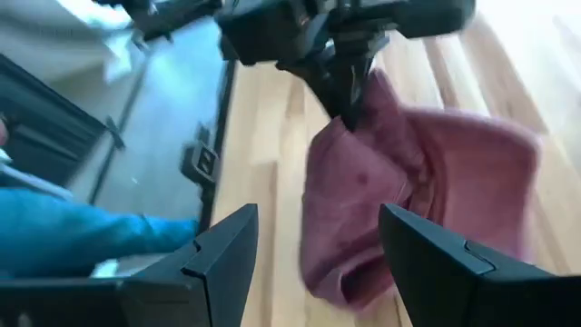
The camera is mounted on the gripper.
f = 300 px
### Which one's further back, the spot at (76, 64) or the spot at (326, 178)?
spot at (76, 64)

### Which one's further back, the spot at (539, 108) or the spot at (487, 237)?
spot at (539, 108)

### Which one's further back, the spot at (236, 299) or the spot at (246, 312)?
spot at (246, 312)

### Distance of the spot at (150, 185) from the lens (centimetres)? Number only.
170.9

